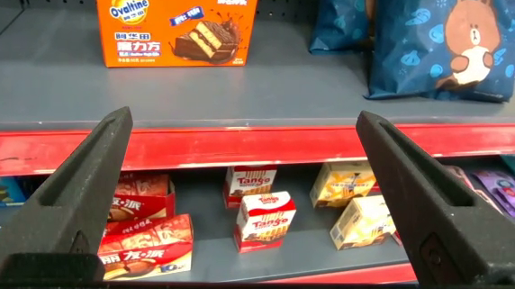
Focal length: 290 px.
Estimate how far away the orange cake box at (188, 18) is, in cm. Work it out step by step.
Real size ≈ 17.3 cm
Edge pixels: (98, 18), (254, 18)
Size in pixels = 254 - 98 = 156 px
Depth = focal length × real size / size in pixels = 290 × 17.3 / 156 = 32.2 cm
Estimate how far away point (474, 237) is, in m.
0.066
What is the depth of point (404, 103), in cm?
35.5
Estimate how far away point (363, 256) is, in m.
0.626
